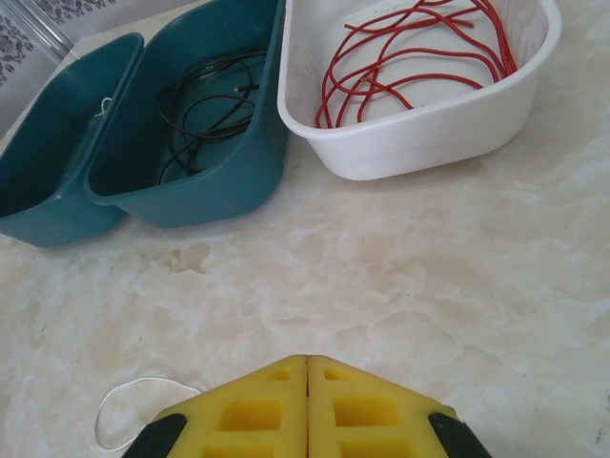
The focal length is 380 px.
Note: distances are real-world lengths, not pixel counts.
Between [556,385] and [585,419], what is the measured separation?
15mm

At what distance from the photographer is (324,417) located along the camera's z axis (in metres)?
0.063

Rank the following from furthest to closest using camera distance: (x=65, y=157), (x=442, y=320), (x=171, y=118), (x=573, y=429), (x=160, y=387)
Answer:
(x=65, y=157), (x=171, y=118), (x=160, y=387), (x=442, y=320), (x=573, y=429)

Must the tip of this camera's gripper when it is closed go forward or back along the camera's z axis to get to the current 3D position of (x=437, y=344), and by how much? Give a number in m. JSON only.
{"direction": "forward", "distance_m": 0.104}

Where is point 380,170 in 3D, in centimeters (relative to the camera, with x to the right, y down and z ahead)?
(5.0, -4.1, 24.7)

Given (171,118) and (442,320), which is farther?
(171,118)

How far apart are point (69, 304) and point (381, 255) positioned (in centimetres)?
28.1

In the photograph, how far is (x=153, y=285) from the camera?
11.90 inches

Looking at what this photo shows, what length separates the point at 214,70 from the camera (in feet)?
1.386

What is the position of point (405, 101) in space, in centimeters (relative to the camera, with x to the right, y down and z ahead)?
(7.6, -9.9, 28.2)

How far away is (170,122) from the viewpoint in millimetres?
371

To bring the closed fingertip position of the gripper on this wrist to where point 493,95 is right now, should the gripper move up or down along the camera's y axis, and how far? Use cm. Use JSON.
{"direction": "up", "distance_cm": 10.4}

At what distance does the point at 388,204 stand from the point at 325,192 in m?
0.050

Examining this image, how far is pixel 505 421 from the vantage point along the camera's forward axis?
0.170m

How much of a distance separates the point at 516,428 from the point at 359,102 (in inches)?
9.67

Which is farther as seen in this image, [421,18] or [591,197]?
[421,18]

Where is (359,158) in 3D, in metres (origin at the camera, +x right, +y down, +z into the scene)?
(0.034, -0.046, 0.234)

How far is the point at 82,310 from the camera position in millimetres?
322

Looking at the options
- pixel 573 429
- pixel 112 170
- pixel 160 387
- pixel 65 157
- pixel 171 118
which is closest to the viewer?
pixel 573 429

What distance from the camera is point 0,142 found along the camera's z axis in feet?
1.972

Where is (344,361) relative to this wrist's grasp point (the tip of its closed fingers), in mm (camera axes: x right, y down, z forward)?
(22, 37, 119)

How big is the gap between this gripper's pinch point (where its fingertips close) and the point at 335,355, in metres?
0.129

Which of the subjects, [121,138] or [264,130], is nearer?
[264,130]

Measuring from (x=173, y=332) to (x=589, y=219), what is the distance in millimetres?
269

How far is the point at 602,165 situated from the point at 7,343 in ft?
1.576

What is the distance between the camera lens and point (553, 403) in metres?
0.166

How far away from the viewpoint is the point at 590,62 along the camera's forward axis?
247mm
